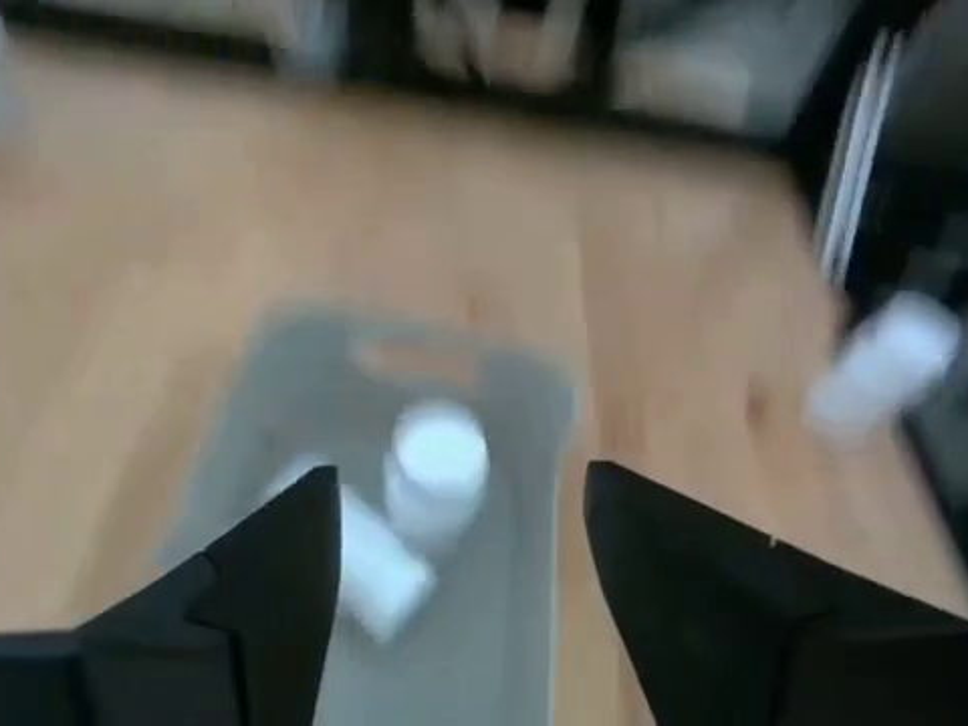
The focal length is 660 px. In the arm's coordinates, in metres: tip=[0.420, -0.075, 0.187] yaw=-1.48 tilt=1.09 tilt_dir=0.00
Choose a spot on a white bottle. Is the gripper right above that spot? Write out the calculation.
White bottle: at (436, 462)
Where the gripper would land: below the picture
Offset right in the picture ≈ 0.022 m
Offset up in the picture ≈ 0.081 m
Picture right, in the arm's axes = (cos(yaw), sin(yaw)) = (cos(-1.48), sin(-1.48)) = (0.091, -0.996)
Picture up, in the arm's axes = (-sin(yaw), cos(yaw)) = (0.996, 0.091)
Move = offset right × picture right + offset up × picture up = 0.022 × (0.091, -0.996) + 0.081 × (0.996, 0.091) = (0.083, -0.015) m
Target = tip + move = (0.420, -0.075) + (0.083, -0.015) = (0.503, -0.090) m
Distance to move = √(0.083² + (-0.015)²) = 0.084 m
Lined up (within 0.02 m)? 0.084 ≥ 0.02, so no
